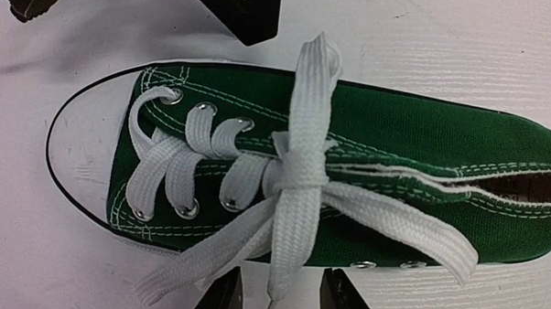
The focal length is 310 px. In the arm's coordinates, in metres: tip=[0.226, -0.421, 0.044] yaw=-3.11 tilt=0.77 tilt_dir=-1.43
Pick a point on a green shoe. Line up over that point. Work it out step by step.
Green shoe: pixel (244, 162)
Where the gripper would land: (296, 263)
Offset right in the picture ~ -0.011 m
Offset up in the picture ~ 0.037 m
Picture right, in the arm's axes = (cos(yaw), sin(yaw)) = (cos(-3.11), sin(-3.11)) = (-1.000, -0.032)
Picture up, in the arm's axes = (-sin(yaw), cos(yaw)) = (0.032, -1.000)
Move = offset right * picture right + offset up * picture up = -0.011 * (-1.000, -0.032) + 0.037 * (0.032, -1.000) = (0.012, -0.037) m
Goal = tip + move = (0.226, -0.421) + (0.012, -0.037) = (0.238, -0.458) m
Distance to move = sqrt(0.012**2 + (-0.037)**2) = 0.039 m
Lined up before the move (within 0.02 m)? 0.039 >= 0.02, so no
